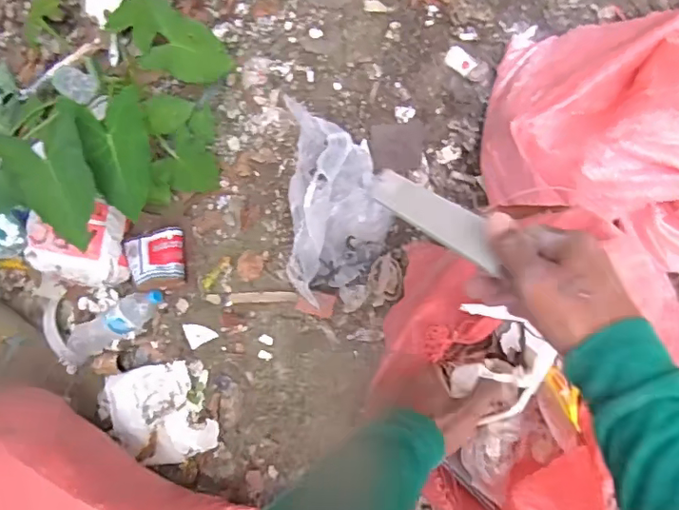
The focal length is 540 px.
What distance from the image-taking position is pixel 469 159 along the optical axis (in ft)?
3.797

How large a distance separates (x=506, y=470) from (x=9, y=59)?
144.5 cm

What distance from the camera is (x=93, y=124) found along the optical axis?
104.3 centimetres

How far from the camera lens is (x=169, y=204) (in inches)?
50.96

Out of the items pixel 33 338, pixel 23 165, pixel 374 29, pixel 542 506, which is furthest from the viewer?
pixel 33 338

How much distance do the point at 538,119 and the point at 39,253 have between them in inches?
43.79

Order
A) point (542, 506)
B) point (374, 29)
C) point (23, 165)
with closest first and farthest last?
point (542, 506), point (23, 165), point (374, 29)

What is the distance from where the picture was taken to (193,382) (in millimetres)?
1308

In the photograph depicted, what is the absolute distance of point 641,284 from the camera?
599 millimetres

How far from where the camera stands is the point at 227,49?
125.9cm

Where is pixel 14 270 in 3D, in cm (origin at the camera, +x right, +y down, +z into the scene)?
(-85.2, 4.1, 140.9)

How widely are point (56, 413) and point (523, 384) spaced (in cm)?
94.1

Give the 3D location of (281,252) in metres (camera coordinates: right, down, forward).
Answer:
(-0.135, -0.006, 1.263)

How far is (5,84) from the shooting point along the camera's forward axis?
1.346 meters

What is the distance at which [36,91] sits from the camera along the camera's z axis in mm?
1280

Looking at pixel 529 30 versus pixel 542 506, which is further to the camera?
pixel 529 30

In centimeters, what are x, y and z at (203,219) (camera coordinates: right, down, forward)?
(-32.7, -8.6, 129.5)

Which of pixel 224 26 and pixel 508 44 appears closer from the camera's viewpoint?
pixel 508 44

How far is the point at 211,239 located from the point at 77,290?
40.8cm

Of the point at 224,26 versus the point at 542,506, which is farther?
the point at 224,26

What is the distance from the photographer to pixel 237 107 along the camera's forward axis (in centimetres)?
127.8

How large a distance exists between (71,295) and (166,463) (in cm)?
49.0

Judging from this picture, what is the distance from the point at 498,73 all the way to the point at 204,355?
920 mm
